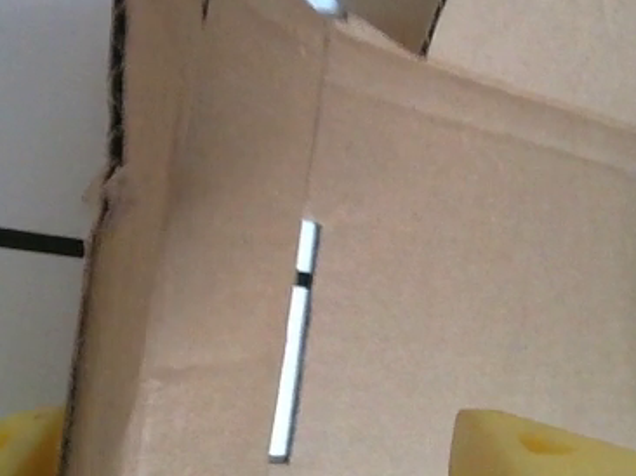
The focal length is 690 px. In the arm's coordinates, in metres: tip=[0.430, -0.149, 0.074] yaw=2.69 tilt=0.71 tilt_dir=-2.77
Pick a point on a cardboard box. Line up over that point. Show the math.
Cardboard box: pixel (544, 143)
Going straight down, the gripper lands at: (126, 367)
Error right in the image ~ 0.133 m
Error up in the image ~ 0.053 m
Image right, in the arm's axes = (cos(yaw), sin(yaw)) = (cos(2.69), sin(2.69)) = (-0.900, 0.436)
Image up, in the arm's axes = (-sin(yaw), cos(yaw)) = (-0.436, -0.900)
Move = error right * image right + error up * image up = 0.133 * (-0.900, 0.436) + 0.053 * (-0.436, -0.900) = (-0.143, 0.010) m
Target = tip + move = (0.430, -0.149) + (-0.143, 0.010) = (0.287, -0.139) m
Distance to move = sqrt((-0.143)**2 + 0.010**2) = 0.143 m
Lined up to begin with (within 0.02 m)? 0.143 >= 0.02, so no
